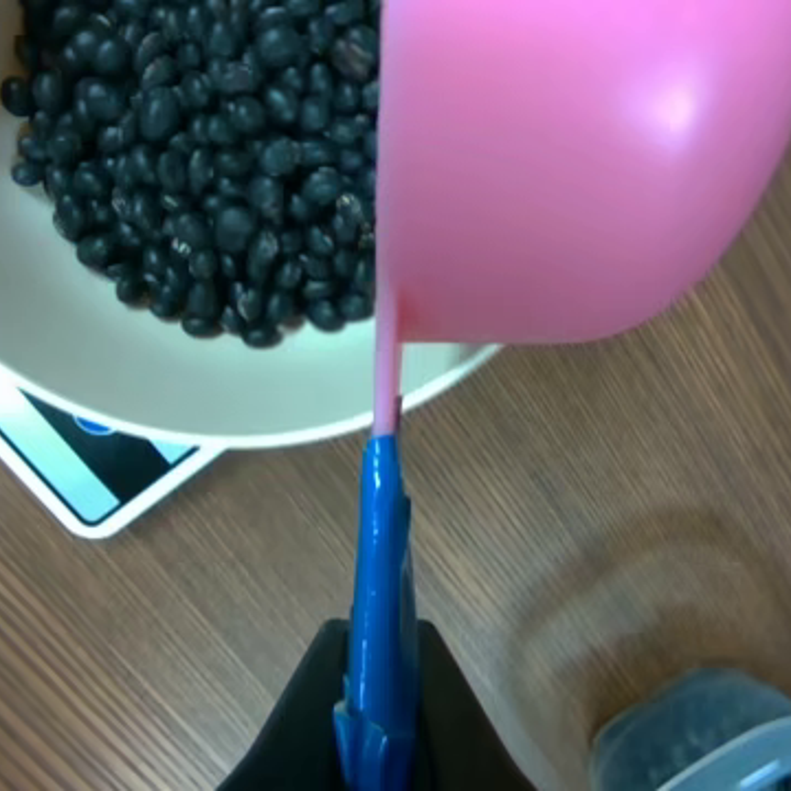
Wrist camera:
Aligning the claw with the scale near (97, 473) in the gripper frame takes 97 mm to the left and 53 mm down.
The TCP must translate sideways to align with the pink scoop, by 23 mm to the right.
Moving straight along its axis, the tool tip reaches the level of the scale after 135 mm.
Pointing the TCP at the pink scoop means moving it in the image up.
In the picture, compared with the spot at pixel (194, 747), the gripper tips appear higher.
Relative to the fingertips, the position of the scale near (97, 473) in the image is higher.
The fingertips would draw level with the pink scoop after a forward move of 11 mm.
